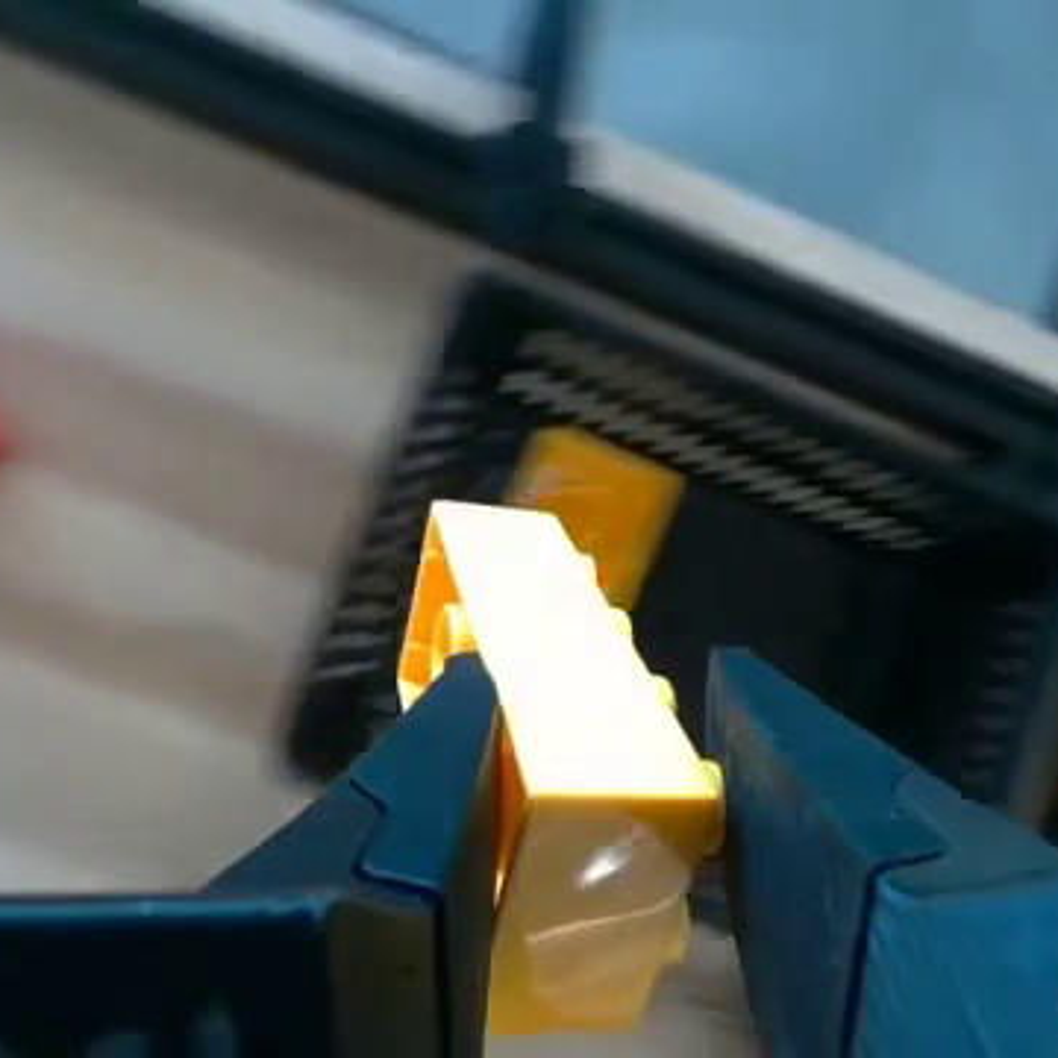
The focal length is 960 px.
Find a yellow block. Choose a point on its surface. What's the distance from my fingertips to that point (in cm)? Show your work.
Where the fingertips would meet: at (598, 697), depth: about 10.9 cm
Yellow block: at (586, 480), depth: about 24.2 cm
Ahead = object depth - fingertip depth = 24.2 - 10.9 = 13.3 cm
Right of the fingertips: about 1.0 cm
Down from the fingertips: about -3.2 cm
Total distance = sqrt(ahead^2 + right^2 + down^2) = sqrt(13.3^2 + 1.0^2 + (-3.2)^2) = 13.7 cm
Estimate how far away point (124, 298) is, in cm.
24.8
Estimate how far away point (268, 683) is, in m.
0.25
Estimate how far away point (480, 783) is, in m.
0.08
